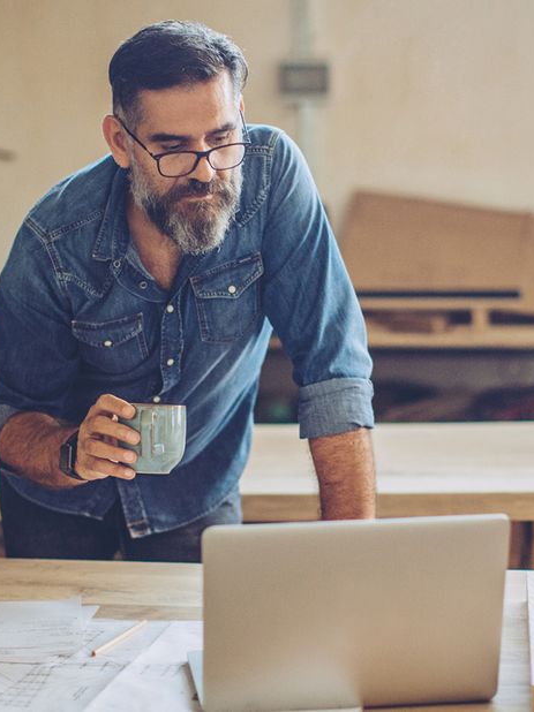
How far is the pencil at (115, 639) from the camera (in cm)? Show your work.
Opposite edges: (91, 656), (147, 621)
True span across the line of sight: about 8.7 cm
Span in the image = sqrt((147 - 91)^2 + (656 - 621)^2) = 66 px
Focal length: about 1090 px
Depth = focal length * true span / span in the image = 1090 * 8.7 / 66 = 143.7 cm
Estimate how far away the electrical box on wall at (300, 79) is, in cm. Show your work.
Opposite edges: (276, 79), (331, 79)
True span across the line of sight: about 25.0 cm
Span in the image = 331 - 276 = 55 px
Depth = focal length * true span / span in the image = 1090 * 25.0 / 55 = 495.5 cm
